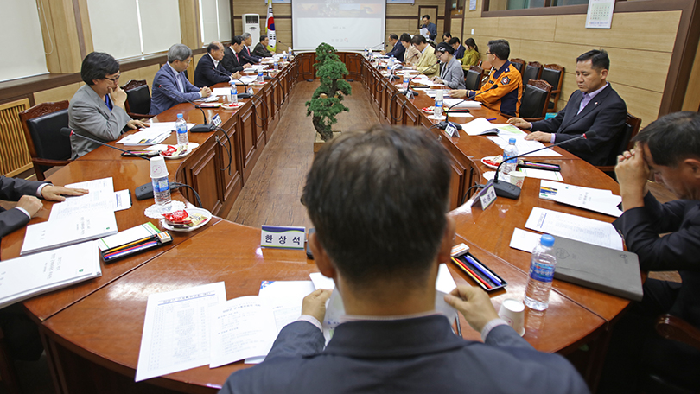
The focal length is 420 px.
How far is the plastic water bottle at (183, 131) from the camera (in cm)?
243.9
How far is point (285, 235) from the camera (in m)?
1.382
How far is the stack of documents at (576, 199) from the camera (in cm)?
172.0
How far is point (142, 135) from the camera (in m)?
2.623
